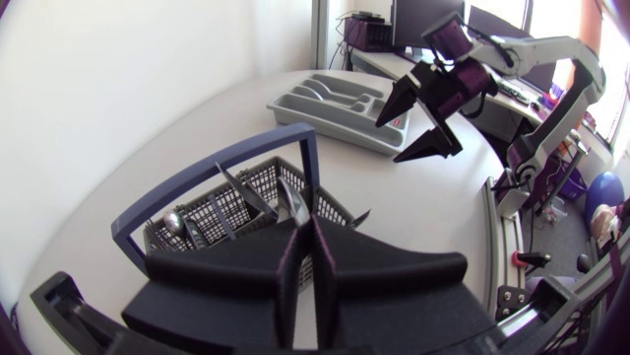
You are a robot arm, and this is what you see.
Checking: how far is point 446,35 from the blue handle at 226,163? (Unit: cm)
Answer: Around 28.9 cm.
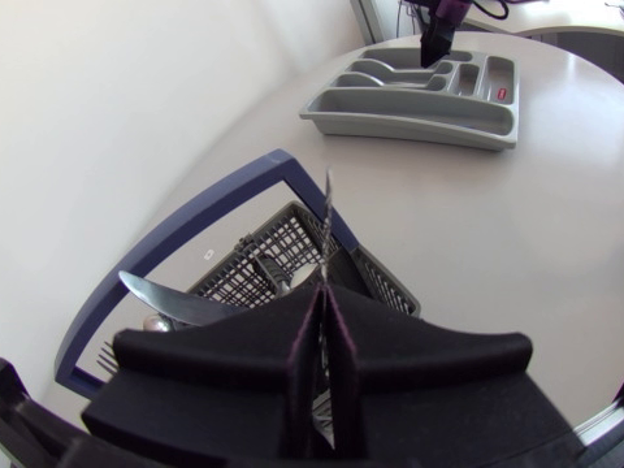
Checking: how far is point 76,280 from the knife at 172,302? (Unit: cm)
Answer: Around 58.5 cm.
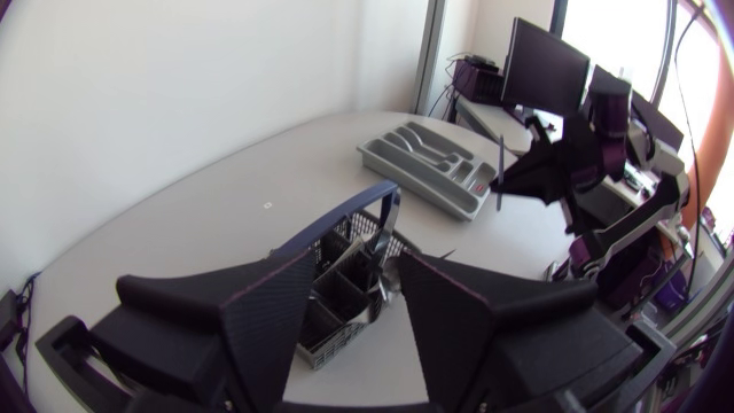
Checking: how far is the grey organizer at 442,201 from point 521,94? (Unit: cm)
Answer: Around 97.0 cm.
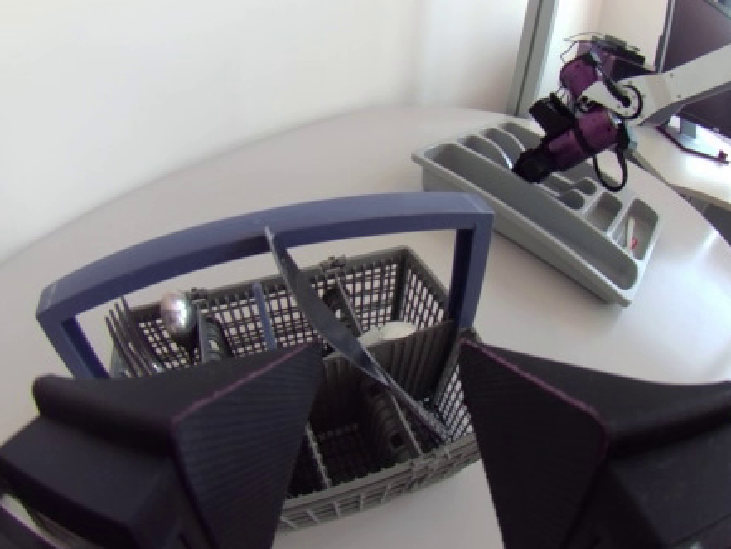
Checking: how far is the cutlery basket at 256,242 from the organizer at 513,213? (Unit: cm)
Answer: Around 38.4 cm.
